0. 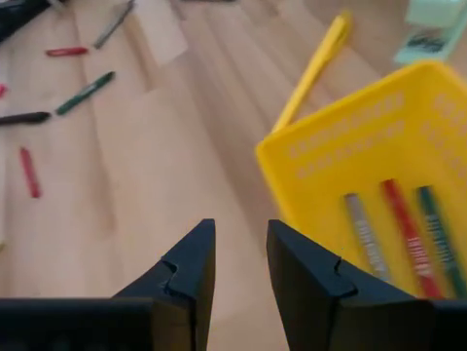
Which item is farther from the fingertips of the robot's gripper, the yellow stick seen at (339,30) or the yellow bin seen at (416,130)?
yellow stick
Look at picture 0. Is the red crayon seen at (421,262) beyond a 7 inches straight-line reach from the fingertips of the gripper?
no
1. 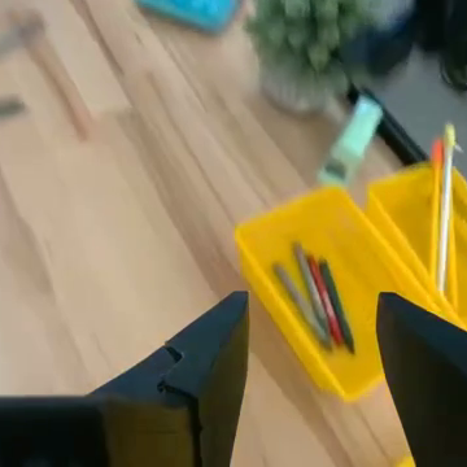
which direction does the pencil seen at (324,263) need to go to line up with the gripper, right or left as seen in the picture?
left
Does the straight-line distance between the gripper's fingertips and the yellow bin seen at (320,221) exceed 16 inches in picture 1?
no
